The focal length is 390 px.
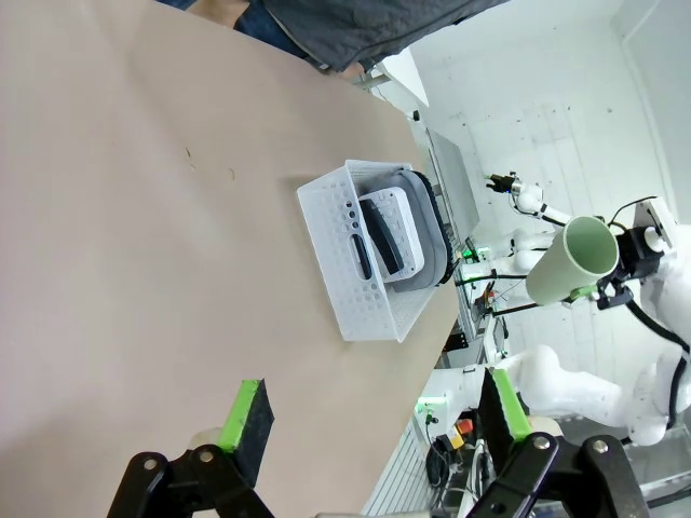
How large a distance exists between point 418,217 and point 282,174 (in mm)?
252

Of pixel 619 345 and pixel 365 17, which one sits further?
pixel 619 345

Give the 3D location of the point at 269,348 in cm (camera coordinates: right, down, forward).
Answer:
(-6.9, 7.6, 34.9)

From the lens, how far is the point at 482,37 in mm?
2710

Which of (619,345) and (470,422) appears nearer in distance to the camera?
(470,422)

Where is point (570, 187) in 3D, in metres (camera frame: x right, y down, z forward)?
(1.788, -0.616, 2.715)

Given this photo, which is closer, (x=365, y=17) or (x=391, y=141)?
(x=365, y=17)

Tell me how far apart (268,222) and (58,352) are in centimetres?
24.7

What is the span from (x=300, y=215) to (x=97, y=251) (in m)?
0.26

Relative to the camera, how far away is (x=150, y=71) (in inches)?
10.92

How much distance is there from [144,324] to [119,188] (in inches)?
3.77

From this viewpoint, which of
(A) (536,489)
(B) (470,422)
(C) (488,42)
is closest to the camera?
(A) (536,489)

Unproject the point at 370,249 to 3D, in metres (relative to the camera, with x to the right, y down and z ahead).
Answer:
(0.027, -0.016, 0.416)

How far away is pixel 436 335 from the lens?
0.82 meters

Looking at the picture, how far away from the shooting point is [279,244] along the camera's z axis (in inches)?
15.62

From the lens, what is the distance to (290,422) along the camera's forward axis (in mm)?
348

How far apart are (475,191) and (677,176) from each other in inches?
67.89

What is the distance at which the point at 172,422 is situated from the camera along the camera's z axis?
23.6 cm

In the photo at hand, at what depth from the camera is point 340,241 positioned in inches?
17.23

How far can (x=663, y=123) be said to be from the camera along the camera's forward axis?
2116mm

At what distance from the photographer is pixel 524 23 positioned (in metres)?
2.50

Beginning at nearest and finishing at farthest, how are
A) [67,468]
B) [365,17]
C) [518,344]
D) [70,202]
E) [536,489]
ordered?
[536,489], [67,468], [70,202], [365,17], [518,344]

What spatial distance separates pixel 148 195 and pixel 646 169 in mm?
3349
